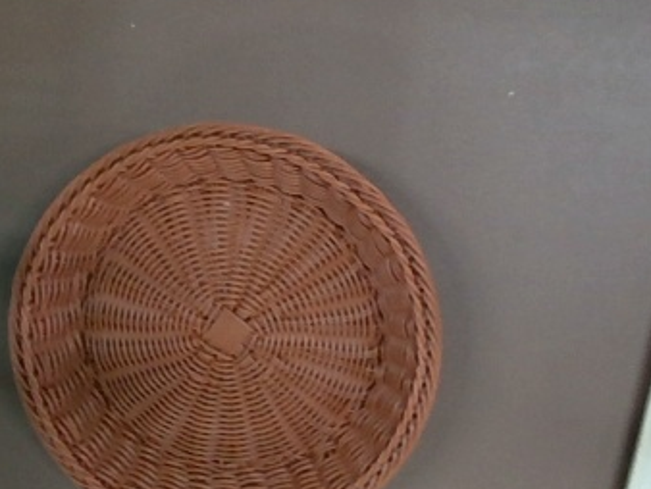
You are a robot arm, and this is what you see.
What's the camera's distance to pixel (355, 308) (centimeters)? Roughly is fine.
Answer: That's 53 centimeters.
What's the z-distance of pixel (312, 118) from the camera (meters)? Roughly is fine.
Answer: About 0.53 meters from the camera.
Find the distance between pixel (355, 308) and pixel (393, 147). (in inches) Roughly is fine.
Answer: Just about 5 inches.
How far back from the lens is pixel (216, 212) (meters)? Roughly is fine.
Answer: That's 0.53 meters.
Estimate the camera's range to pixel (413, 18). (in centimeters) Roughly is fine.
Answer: 52 centimeters from the camera.
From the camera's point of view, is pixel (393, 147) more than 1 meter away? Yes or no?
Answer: No
